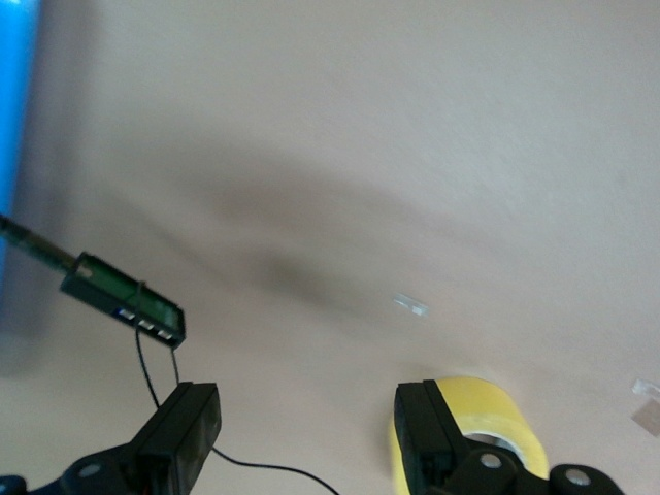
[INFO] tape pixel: 496,418
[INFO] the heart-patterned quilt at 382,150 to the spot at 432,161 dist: Not found
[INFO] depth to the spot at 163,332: 9.8in
